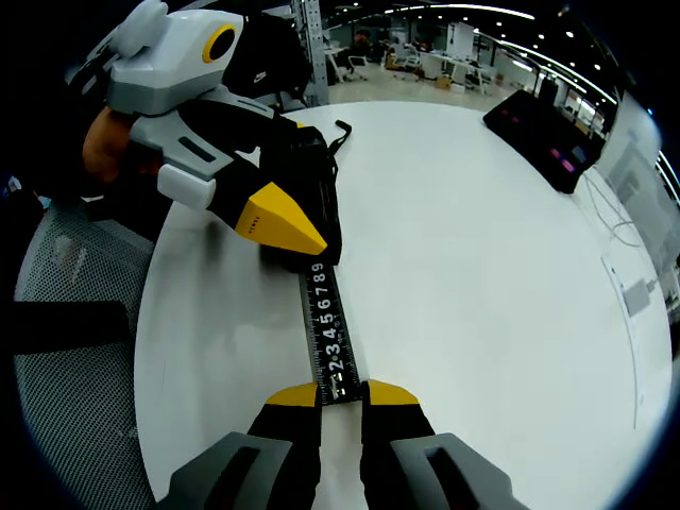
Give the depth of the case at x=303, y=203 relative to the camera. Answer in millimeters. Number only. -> 128
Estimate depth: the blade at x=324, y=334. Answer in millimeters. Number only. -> 130
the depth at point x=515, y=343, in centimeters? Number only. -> 12.6
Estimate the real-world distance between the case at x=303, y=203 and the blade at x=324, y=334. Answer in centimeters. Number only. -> 7.9
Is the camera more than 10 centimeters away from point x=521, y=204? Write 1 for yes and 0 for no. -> 1
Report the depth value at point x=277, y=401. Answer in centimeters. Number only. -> 7.8
